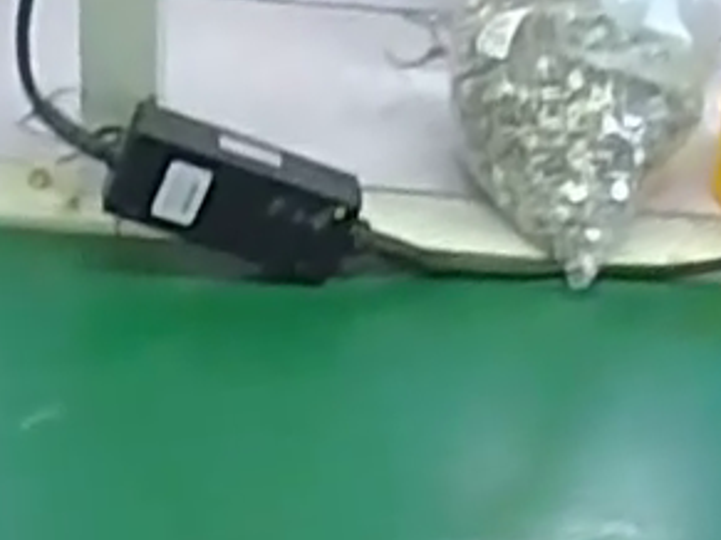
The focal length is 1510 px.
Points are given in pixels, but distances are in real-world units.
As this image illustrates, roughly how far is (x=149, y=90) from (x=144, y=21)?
0.113 feet

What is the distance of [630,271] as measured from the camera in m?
0.775

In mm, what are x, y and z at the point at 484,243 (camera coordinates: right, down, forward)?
(62, -13, 765)

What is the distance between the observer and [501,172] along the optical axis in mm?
769

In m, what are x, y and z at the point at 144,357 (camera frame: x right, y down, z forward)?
(-0.127, 0.052, 0.889)

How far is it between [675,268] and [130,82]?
29.0 centimetres

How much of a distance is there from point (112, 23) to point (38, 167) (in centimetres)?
11.5

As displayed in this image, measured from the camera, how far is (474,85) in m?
0.766

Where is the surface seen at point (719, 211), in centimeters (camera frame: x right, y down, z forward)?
(19.4, -3.1, 82.3)

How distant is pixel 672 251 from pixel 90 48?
31.1 cm

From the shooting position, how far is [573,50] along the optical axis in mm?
766

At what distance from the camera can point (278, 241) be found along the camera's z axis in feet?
2.335

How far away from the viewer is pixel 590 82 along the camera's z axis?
76.1cm

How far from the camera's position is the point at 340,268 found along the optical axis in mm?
725

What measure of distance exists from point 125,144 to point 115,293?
0.201 meters

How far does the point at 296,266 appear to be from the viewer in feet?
2.354

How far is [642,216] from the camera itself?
31.45 inches

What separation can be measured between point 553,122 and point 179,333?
0.264 metres
